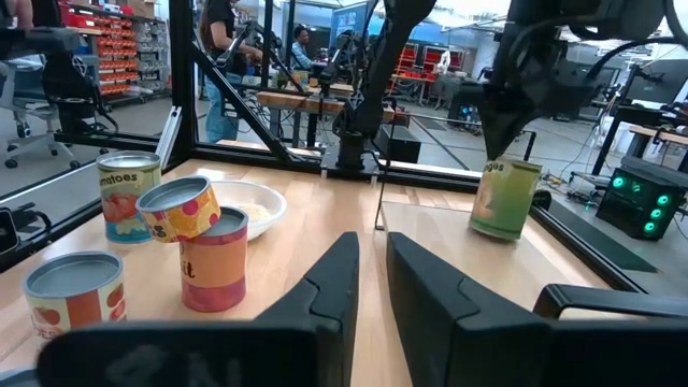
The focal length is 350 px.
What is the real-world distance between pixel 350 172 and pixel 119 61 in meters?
4.498

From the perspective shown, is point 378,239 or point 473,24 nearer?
point 378,239

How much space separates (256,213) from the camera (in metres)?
0.511

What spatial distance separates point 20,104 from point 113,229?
3.125 metres

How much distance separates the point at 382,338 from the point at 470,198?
1.599 ft

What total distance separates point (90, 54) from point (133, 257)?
4295mm

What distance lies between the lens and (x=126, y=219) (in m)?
0.417

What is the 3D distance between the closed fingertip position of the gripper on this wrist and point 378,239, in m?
0.412

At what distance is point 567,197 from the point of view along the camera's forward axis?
3.635 m

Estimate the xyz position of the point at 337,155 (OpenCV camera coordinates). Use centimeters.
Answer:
(-1.1, -9.0, 80.8)

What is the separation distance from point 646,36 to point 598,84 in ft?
0.159

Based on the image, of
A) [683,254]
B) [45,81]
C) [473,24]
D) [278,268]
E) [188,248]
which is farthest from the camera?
[473,24]

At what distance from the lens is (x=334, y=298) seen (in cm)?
6.5

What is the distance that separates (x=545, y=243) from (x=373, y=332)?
39.0 centimetres

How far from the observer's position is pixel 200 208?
0.296m

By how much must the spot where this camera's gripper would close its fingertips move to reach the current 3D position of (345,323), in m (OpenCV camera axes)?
(-0.010, 0.003, -0.049)

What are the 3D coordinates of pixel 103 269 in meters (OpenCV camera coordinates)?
(-0.201, 0.063, 0.294)

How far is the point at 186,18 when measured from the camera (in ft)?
2.149

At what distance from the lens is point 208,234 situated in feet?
0.999

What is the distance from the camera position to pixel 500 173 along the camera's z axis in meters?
0.435

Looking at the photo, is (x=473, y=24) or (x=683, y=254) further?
(x=473, y=24)

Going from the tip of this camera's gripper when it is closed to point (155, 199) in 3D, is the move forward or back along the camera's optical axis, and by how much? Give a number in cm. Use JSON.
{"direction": "forward", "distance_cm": 20.7}

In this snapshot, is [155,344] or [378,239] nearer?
[155,344]

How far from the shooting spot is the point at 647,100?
11.255ft

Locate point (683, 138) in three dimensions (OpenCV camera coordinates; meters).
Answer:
(2.794, -0.462, 2.844)

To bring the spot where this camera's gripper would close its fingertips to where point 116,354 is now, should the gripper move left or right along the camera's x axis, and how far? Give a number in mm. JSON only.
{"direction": "left", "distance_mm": 33}

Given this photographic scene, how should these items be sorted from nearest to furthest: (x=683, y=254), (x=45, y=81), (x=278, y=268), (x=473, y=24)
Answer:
(x=278, y=268) < (x=45, y=81) < (x=683, y=254) < (x=473, y=24)
